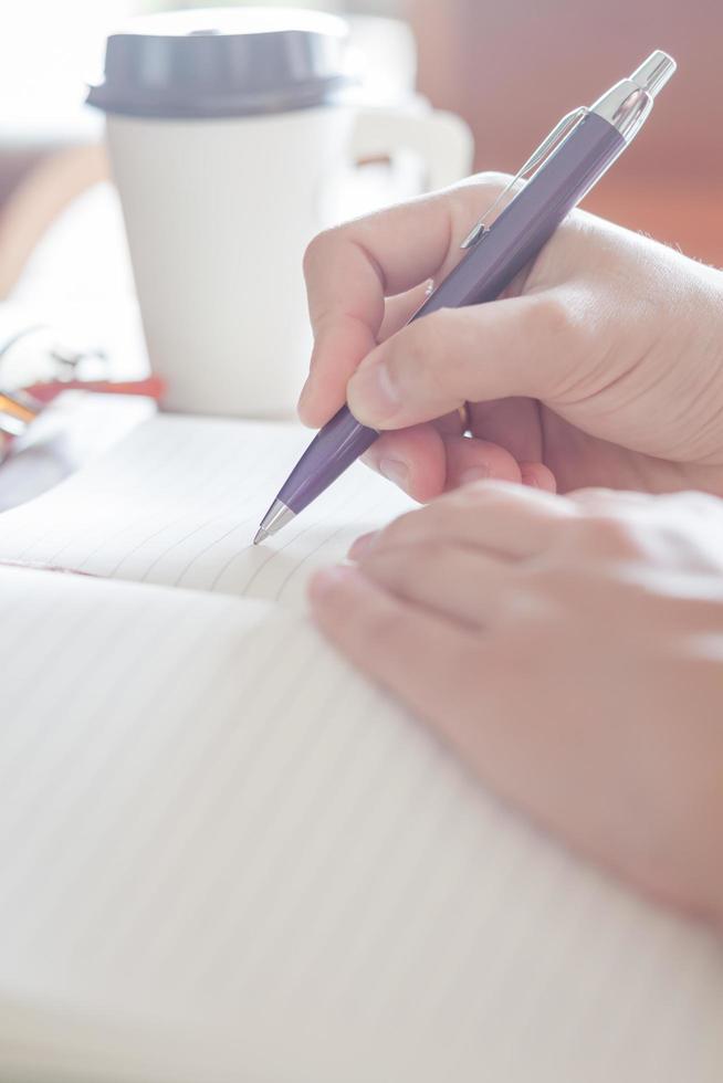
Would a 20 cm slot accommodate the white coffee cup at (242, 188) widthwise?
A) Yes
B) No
A
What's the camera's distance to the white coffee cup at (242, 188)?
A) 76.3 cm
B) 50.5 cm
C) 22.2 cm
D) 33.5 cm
B
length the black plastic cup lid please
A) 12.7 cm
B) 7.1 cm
B
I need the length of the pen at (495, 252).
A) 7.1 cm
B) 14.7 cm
B
